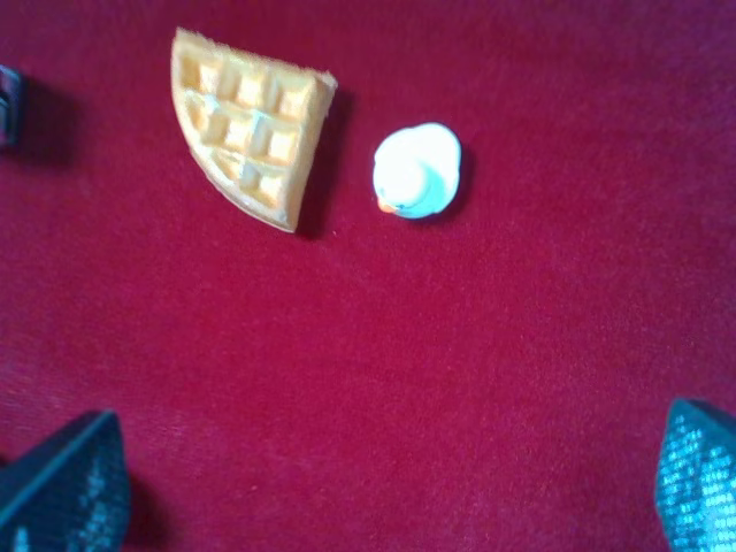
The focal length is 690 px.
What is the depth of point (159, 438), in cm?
39.2
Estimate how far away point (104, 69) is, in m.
0.39
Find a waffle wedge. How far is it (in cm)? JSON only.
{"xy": [250, 122], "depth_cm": 35.7}
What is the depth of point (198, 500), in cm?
39.2
